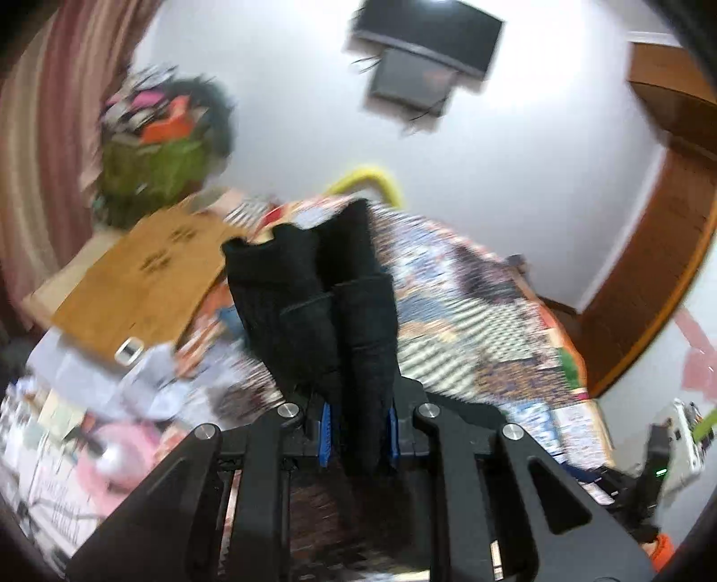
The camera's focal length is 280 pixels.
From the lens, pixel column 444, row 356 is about 45.5 centimeters away.
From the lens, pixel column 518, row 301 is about 70.7 centimeters away.
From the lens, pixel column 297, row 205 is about 80.0 centimeters away.
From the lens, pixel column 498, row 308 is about 69.7 centimeters away.
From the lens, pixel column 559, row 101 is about 104.9 centimeters away.
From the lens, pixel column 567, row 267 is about 178.2 centimeters away.
